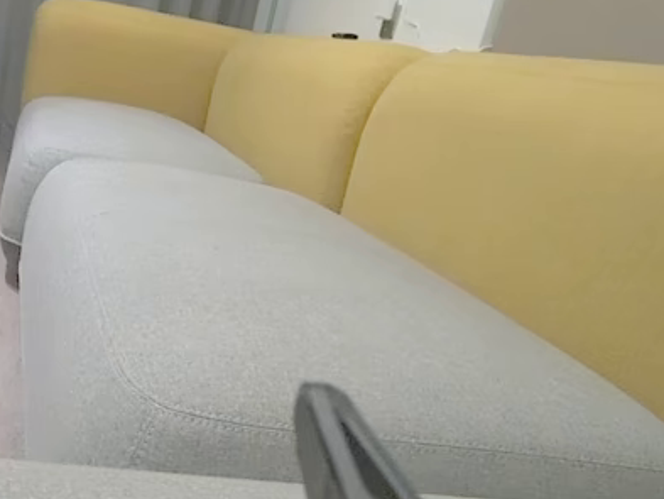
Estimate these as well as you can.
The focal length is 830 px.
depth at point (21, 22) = 3.328 metres.
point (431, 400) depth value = 0.698 metres.
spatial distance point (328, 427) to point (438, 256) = 1.281 metres.
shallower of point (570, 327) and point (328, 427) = Point (328, 427).
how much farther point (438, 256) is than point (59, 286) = 0.469 metres.
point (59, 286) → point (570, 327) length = 0.601 metres.
